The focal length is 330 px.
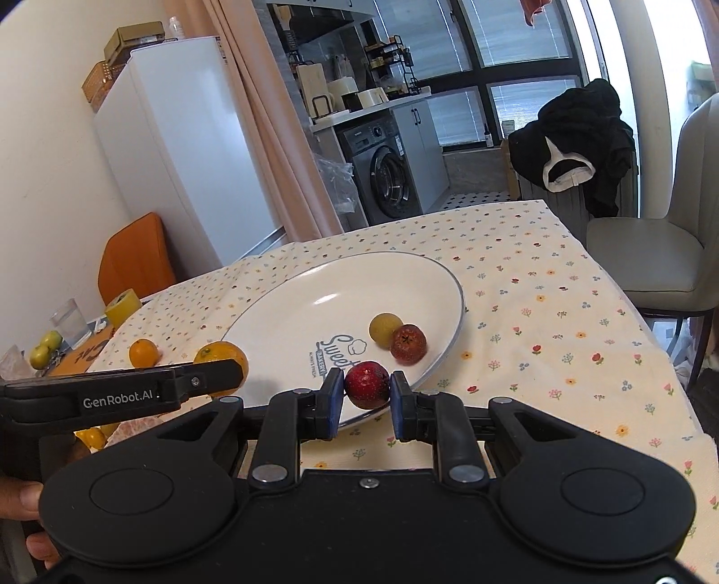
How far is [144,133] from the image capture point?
82.2cm

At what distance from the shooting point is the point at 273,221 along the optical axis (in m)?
1.227

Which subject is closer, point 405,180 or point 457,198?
point 405,180

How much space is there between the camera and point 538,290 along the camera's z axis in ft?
0.840

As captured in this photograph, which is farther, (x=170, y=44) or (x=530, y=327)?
(x=170, y=44)

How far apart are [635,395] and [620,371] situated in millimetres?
21

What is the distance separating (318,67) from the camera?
1435mm

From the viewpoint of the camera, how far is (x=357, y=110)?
62.84 inches

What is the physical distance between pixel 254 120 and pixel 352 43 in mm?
1881

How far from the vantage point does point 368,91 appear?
1.720 m

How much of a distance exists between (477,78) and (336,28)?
1.116m

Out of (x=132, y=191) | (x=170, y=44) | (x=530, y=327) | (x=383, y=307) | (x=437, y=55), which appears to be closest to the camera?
(x=530, y=327)

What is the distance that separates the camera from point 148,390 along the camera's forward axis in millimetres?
120

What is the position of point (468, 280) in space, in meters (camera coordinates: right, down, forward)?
(0.091, -0.015, 0.301)

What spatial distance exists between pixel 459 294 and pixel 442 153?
2.615 metres

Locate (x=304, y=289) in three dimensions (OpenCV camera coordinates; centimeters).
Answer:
(-6.4, -0.7, 32.7)

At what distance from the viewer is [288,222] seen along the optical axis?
4.135 feet

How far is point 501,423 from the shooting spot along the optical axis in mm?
76

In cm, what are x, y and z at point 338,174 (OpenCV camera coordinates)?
(-14.1, -55.4, 144.3)

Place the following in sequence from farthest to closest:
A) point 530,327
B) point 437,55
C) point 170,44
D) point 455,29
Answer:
point 437,55 > point 455,29 > point 170,44 > point 530,327

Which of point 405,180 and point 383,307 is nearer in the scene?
point 383,307

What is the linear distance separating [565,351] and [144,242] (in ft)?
4.212

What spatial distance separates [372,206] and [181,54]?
3.957 ft
